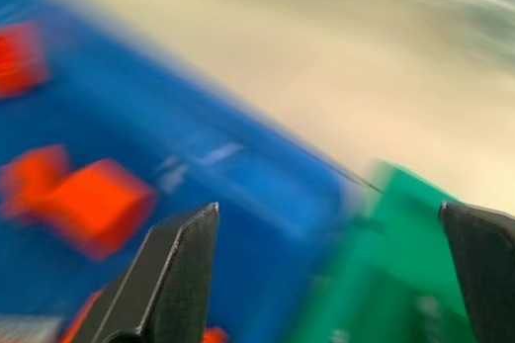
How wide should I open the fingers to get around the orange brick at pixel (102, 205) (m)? 0.043 m
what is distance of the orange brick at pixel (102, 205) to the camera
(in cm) 19.0 cm
